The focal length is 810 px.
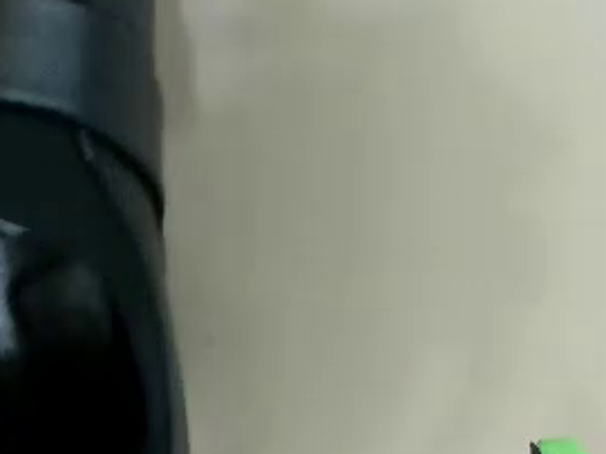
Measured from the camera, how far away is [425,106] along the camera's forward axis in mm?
228

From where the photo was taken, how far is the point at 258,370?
0.24 metres

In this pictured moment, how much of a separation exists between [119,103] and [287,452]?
151mm

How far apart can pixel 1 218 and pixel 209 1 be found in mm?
111

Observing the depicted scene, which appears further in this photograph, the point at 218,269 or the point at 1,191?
the point at 218,269

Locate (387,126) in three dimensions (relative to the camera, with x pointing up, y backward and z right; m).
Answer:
(0.029, -0.228, 0.024)

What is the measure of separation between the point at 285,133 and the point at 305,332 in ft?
0.20

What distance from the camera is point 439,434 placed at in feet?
0.86

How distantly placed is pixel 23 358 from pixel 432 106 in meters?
0.14

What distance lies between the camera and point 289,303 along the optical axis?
0.784 ft

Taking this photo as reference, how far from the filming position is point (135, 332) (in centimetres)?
13.9

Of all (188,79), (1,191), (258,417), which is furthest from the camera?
(258,417)

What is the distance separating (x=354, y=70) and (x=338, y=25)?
0.01 m

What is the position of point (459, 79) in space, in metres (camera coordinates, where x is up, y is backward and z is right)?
(0.042, -0.227, 0.045)

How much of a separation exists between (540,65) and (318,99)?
6.7 centimetres

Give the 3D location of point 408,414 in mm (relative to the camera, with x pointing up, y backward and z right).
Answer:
(-61, -257, 34)

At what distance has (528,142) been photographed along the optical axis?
236mm

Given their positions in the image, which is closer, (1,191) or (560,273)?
(1,191)

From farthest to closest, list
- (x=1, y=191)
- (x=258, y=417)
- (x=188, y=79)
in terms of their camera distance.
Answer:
(x=258, y=417), (x=188, y=79), (x=1, y=191)

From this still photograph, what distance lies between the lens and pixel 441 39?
0.22 metres

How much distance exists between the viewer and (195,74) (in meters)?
0.22

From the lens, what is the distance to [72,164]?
0.13m

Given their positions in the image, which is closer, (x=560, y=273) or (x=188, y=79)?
(x=188, y=79)
